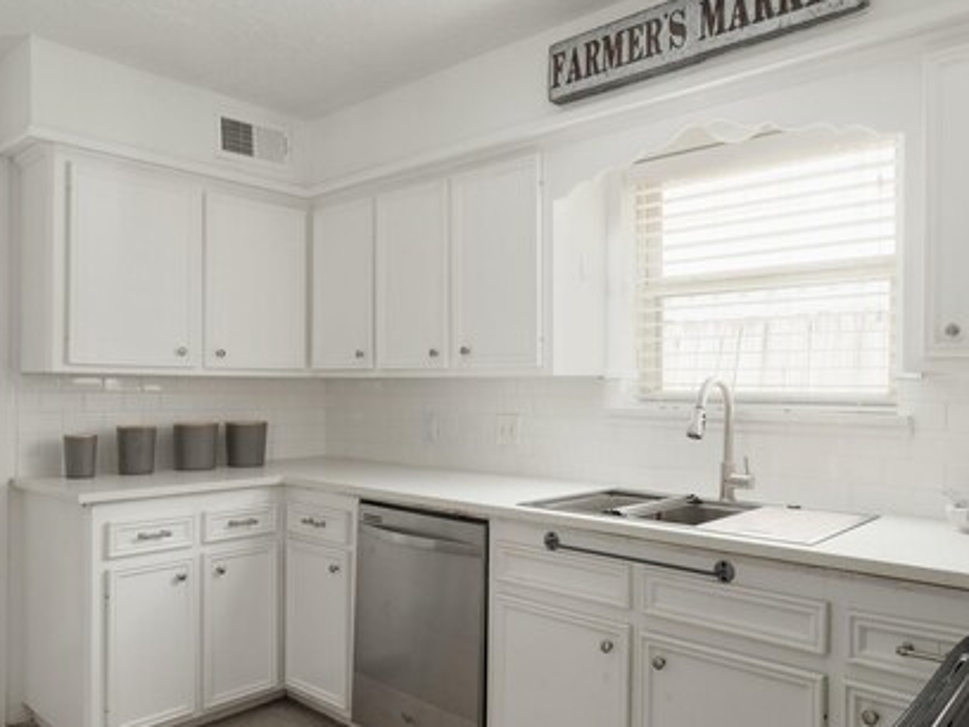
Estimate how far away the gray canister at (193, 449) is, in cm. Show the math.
Endpoints: (195, 422), (195, 471)
True span: about 21.7 cm
Apparent span = 471 - 422 = 49 px
Focal length: about 790 px
Depth = focal length * true span / apparent span = 790 * 21.7 / 49 = 349.9 cm
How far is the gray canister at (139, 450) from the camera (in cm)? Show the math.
Endpoints: (136, 425), (136, 475)
True span: about 21.3 cm
Apparent span = 475 - 425 = 50 px
Depth = focal length * true span / apparent span = 790 * 21.3 / 50 = 336.5 cm
